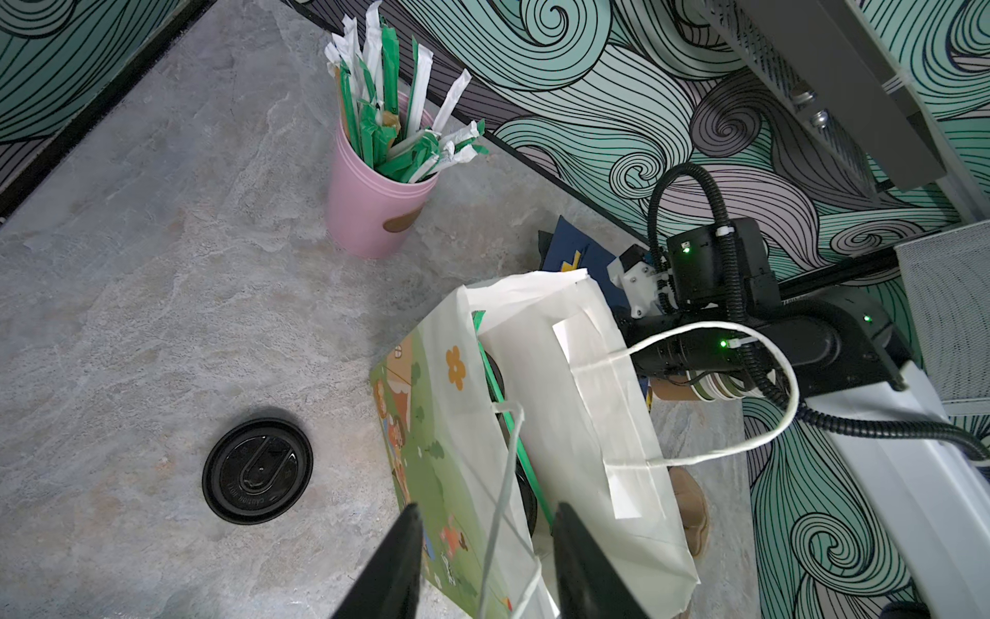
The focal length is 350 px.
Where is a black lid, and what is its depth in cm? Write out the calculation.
Position in the image: (259, 462)
Opposite edges: (223, 437), (291, 505)
Apparent size = sqrt((291 - 223)**2 + (505 - 437)**2) = 96 px
Physical size ~ 8.8 cm
Distance from the camera = focal length * physical size / apparent size = 350 * 8.8 / 96 = 32.1 cm
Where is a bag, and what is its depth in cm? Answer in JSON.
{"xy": [548, 327], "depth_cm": 28.5}
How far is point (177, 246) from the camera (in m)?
0.363
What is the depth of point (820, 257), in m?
0.744
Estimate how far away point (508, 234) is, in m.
0.579
